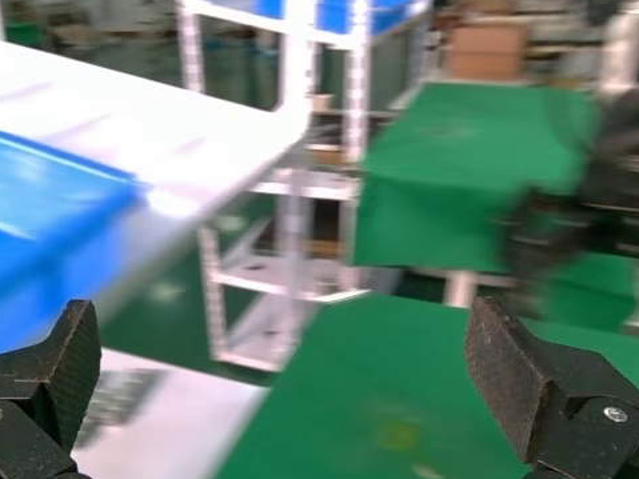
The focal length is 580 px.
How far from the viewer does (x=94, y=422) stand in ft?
2.434

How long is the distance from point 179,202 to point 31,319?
187mm

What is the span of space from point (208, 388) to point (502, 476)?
413 millimetres

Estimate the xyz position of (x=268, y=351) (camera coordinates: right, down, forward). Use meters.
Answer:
(-0.175, 0.378, 1.930)

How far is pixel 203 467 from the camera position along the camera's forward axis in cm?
68.6

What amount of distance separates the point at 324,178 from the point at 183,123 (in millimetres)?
933

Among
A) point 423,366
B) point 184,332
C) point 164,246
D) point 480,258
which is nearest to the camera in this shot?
point 164,246

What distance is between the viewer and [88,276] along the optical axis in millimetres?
324

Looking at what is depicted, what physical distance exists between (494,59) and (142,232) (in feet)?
10.539

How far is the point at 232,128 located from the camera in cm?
58.7

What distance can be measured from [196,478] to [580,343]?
51.4cm

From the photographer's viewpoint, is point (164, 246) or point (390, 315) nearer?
point (164, 246)

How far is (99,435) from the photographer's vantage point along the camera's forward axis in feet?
2.364

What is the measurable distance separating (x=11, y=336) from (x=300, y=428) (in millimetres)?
394

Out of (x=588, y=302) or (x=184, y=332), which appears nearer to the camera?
(x=588, y=302)

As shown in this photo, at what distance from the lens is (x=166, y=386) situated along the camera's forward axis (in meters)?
0.816

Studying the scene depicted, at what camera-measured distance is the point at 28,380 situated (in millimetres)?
110

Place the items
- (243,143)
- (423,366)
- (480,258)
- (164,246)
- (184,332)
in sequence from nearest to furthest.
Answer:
(164,246) < (243,143) < (423,366) < (480,258) < (184,332)

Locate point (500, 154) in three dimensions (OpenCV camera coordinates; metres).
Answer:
(0.443, -0.209, 1.537)

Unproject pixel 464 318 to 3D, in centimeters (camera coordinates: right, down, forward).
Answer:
(19.3, 10.8, 81.5)

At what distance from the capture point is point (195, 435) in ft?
2.409

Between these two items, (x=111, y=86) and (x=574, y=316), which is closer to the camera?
(x=111, y=86)

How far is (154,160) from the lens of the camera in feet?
1.698
